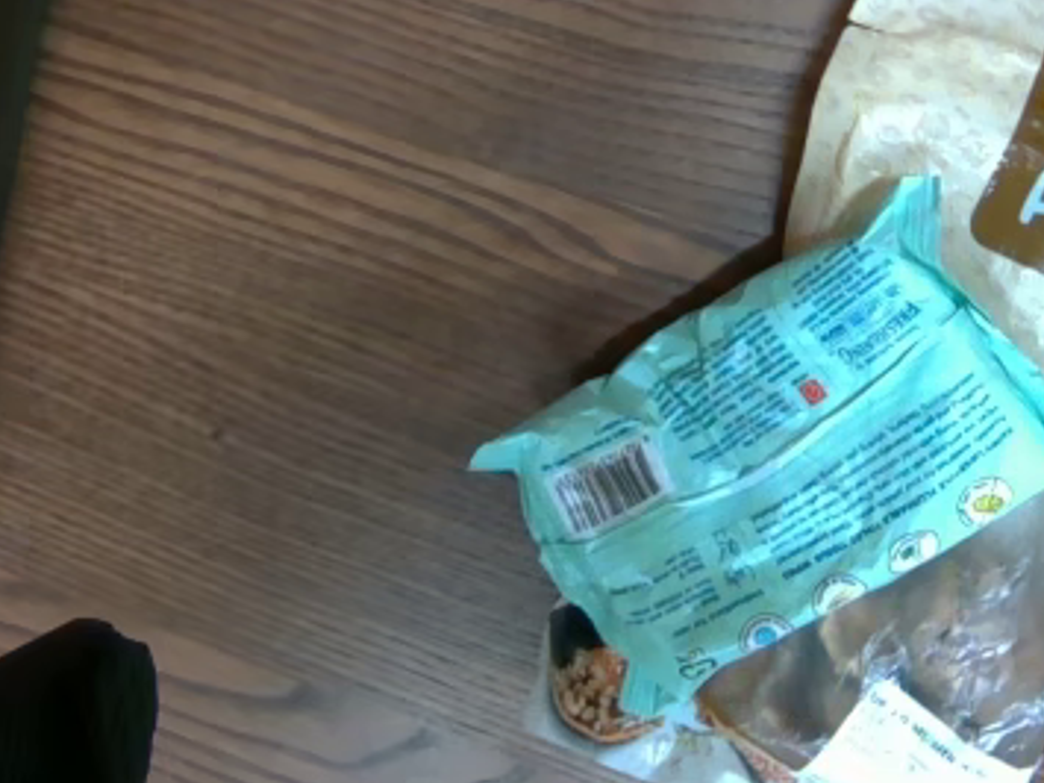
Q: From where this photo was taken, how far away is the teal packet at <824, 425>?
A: Approx. 21.4 cm.
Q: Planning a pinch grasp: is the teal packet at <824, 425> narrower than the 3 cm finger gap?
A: No.
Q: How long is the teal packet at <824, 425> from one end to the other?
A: Approx. 11.4 cm.
